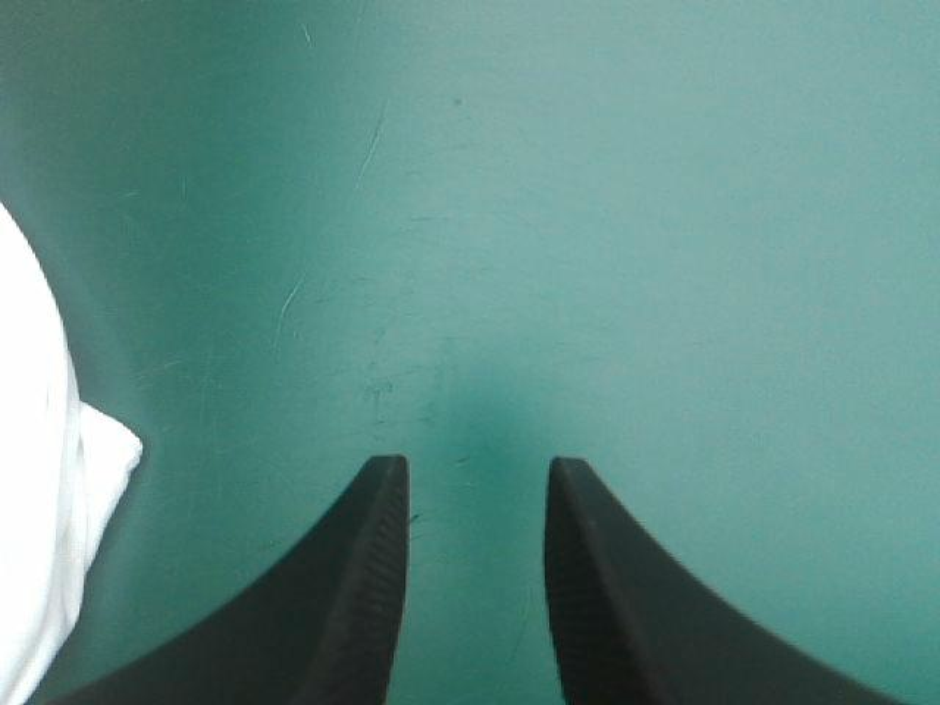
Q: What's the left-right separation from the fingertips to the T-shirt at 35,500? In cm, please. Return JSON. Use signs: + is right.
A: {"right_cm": -18.1}
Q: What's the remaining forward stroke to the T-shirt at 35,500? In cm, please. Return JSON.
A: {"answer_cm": 15.4}
